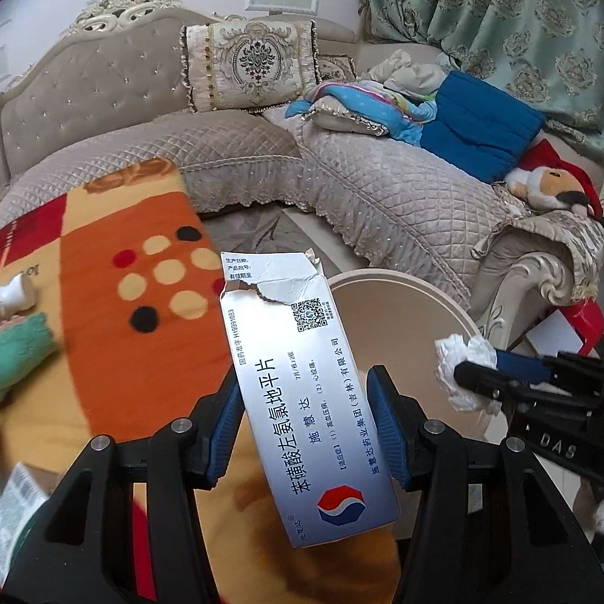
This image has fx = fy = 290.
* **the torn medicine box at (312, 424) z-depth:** 3.7 inches
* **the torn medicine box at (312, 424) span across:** 1.6 inches
